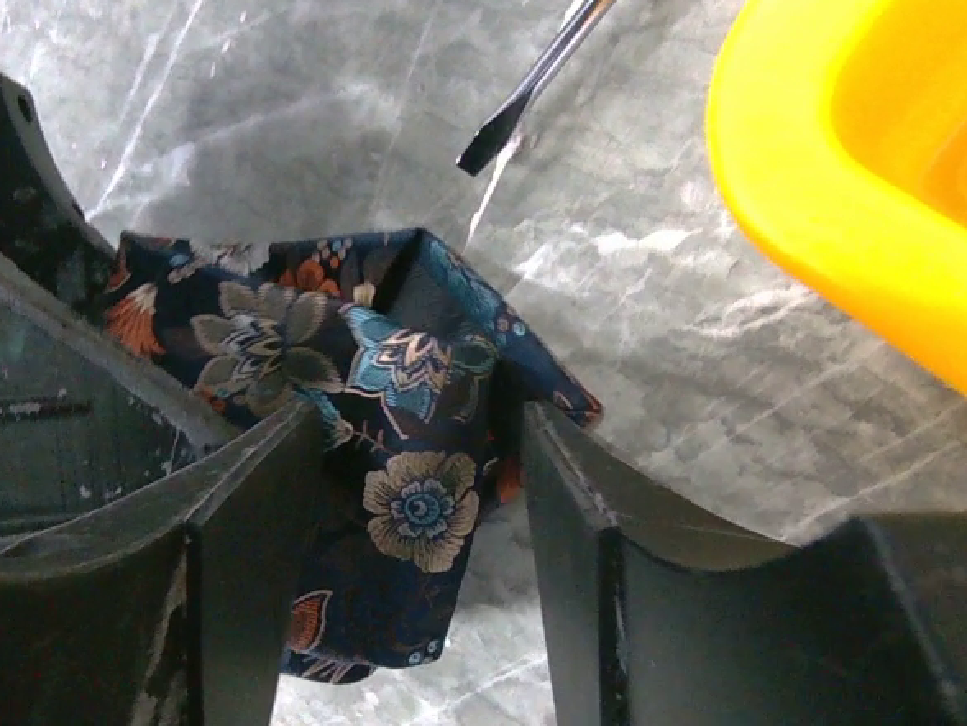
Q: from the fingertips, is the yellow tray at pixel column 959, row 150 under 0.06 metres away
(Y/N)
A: N
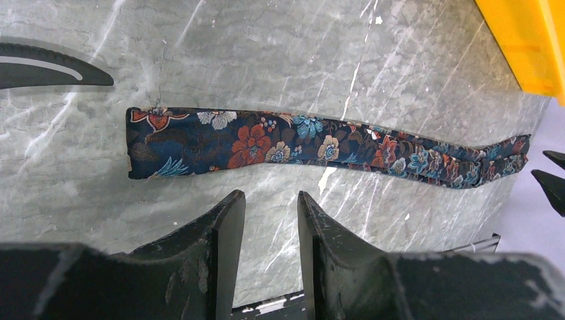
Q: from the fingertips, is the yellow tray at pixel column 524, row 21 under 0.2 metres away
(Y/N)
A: N
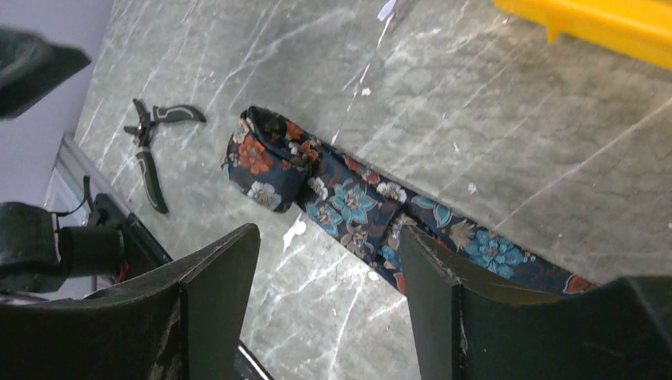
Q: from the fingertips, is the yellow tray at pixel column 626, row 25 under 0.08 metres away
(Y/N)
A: N
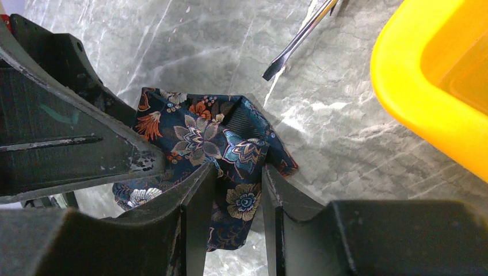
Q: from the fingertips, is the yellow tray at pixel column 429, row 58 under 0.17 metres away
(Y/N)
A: Y
